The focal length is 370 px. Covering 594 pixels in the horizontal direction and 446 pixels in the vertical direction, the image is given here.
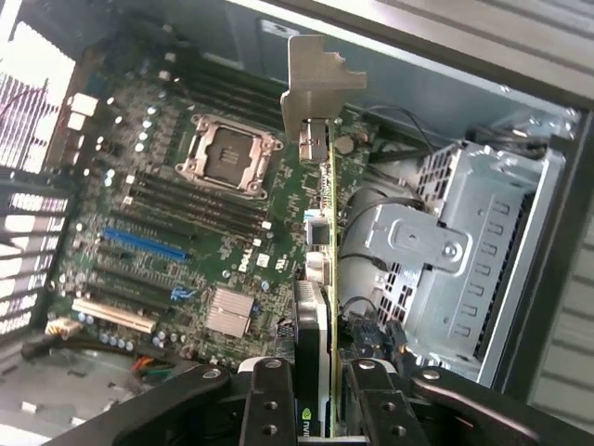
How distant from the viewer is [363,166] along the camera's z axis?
0.40 m

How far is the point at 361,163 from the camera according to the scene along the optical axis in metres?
0.40

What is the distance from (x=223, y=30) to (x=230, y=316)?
0.28 metres

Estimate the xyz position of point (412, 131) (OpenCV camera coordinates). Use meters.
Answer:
(0.127, -0.105, 0.399)

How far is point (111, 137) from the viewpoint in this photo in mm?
388

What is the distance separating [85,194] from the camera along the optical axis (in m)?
0.39

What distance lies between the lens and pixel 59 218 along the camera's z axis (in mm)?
373

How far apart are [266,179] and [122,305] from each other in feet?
0.68

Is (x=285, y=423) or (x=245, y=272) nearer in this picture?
(x=285, y=423)

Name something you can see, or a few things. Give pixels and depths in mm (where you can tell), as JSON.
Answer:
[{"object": "silvery drive cage", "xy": [446, 251], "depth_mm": 320}, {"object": "green motherboard", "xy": [185, 213], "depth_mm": 390}, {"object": "gpu", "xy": [322, 279]}]

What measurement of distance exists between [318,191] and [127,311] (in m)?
0.24

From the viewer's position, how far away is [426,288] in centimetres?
32.1

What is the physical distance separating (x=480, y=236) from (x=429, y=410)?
0.26 meters

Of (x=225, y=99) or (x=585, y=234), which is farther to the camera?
(x=225, y=99)

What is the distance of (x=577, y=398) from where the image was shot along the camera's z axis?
417mm

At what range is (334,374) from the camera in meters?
0.12

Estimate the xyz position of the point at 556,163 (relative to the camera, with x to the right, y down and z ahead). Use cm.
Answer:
(18.3, -4.5, 25.4)

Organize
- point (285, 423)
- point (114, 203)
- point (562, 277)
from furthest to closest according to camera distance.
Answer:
1. point (114, 203)
2. point (562, 277)
3. point (285, 423)
